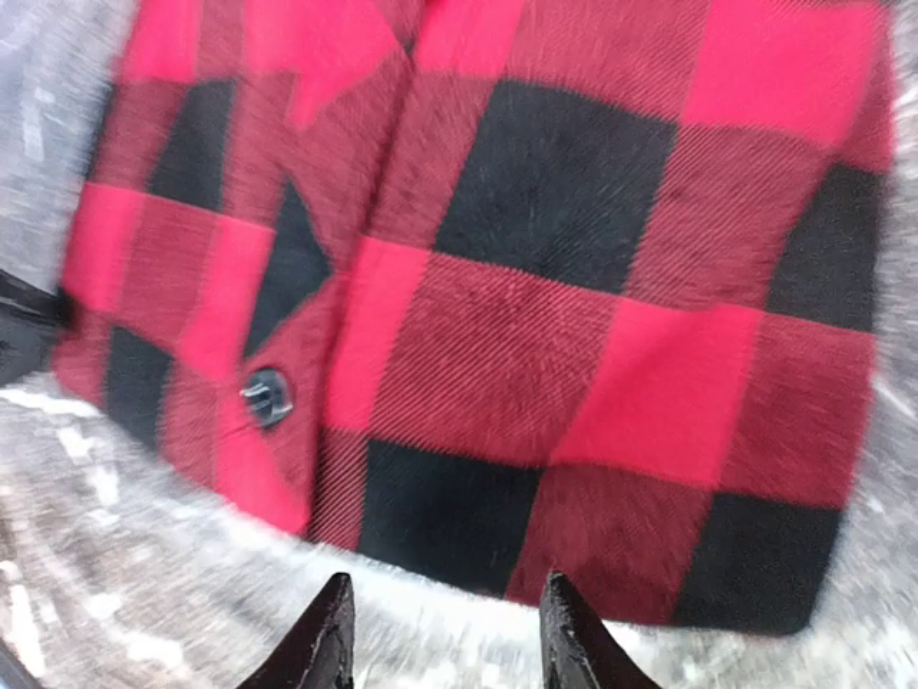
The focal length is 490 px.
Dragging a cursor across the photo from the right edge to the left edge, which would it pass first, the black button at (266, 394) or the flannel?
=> the flannel
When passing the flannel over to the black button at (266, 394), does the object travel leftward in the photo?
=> yes
